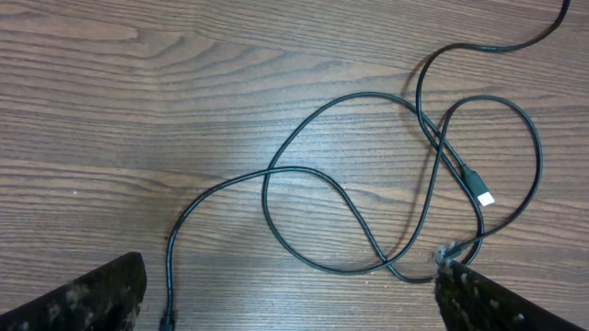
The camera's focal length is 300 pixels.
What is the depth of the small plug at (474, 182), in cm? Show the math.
Physical size ≈ 4.8 cm
Endpoints: (463, 165), (488, 204)
Size in the image = √((488 − 463)² + (204 − 165)²) = 46 px
Distance from the camera = focal length × physical size ÷ size in the image = 300 × 4.8 ÷ 46 = 31.3 cm
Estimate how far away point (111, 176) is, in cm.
25.1
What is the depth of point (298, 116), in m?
0.282
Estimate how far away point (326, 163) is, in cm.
28.6
